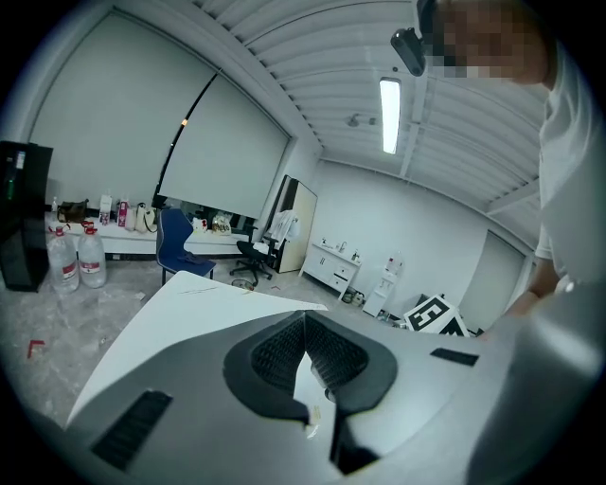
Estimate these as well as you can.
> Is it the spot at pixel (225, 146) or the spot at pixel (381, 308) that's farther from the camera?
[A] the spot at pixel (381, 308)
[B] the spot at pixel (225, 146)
A
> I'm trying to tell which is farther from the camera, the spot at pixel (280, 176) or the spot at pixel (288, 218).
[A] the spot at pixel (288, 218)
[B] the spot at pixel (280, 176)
B
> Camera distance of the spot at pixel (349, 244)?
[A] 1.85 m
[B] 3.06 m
B
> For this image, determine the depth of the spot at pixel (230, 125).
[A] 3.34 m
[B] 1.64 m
B
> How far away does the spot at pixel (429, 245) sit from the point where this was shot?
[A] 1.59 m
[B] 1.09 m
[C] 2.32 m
C
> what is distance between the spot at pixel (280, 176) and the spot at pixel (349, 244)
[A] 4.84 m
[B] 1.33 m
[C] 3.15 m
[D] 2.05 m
D
